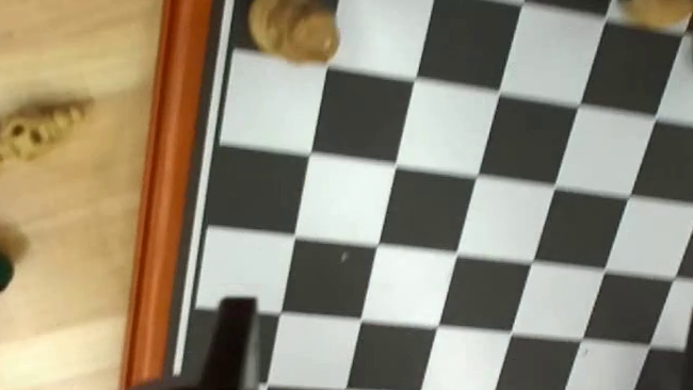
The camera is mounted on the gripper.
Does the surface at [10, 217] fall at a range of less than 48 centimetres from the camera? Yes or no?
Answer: yes
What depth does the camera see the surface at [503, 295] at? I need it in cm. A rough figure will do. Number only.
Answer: 38
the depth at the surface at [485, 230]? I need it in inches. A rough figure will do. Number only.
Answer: 14
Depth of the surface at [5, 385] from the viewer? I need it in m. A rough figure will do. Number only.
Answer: 0.36
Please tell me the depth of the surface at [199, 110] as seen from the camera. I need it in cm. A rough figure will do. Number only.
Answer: 32
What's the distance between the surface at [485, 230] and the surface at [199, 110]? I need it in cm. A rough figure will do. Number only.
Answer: 14
